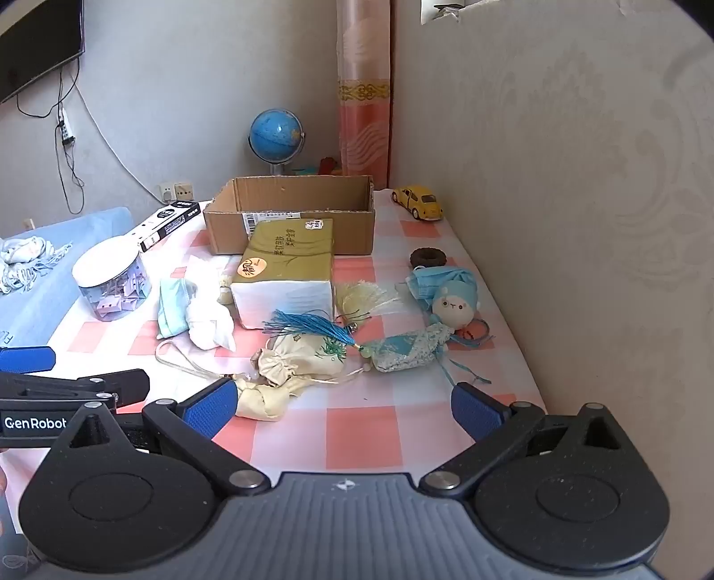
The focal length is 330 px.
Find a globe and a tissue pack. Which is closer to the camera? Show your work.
Globe: pixel (276, 138), depth ≈ 107.3 cm
Tissue pack: pixel (284, 272), depth ≈ 30.5 cm
Depths: 30.5 < 107.3
Closer to the camera: tissue pack
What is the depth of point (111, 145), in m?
1.137
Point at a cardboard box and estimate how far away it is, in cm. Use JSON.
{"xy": [246, 202], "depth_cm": 52.2}
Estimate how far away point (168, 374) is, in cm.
28.5
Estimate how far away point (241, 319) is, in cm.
32.3
